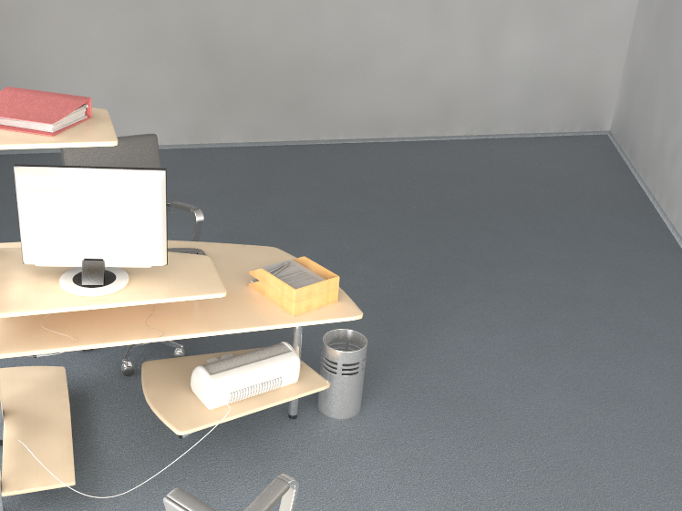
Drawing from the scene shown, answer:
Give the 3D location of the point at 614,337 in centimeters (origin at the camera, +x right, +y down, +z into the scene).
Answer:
(158, 48, 472)

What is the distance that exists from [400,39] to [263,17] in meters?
1.36

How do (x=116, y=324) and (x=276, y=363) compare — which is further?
(x=276, y=363)

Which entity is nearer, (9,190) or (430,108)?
(9,190)

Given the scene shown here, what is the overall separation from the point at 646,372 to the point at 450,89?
172 inches

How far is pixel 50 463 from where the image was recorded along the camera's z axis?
3.14 metres

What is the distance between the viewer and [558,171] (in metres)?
7.55

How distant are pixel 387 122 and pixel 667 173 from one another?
266 cm

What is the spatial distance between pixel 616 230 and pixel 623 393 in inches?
93.6

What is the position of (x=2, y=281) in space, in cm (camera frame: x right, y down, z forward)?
(-122, 10, 289)

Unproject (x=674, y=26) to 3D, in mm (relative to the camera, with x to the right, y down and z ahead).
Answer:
(2869, -1971, 7020)

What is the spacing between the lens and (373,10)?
294 inches

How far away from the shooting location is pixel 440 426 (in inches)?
149

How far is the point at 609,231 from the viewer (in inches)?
246

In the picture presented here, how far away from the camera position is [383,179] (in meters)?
6.97

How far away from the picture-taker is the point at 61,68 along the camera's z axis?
675 cm

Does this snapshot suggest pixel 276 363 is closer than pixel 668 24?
Yes

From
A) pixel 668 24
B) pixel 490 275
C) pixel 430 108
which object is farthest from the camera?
pixel 430 108

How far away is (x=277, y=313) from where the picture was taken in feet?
10.4

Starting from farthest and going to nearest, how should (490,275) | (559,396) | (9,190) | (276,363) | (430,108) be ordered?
(430,108) → (9,190) → (490,275) → (559,396) → (276,363)

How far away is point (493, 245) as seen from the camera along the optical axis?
5.83 m

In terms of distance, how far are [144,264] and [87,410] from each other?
1.10 metres

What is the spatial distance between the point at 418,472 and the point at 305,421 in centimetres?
59
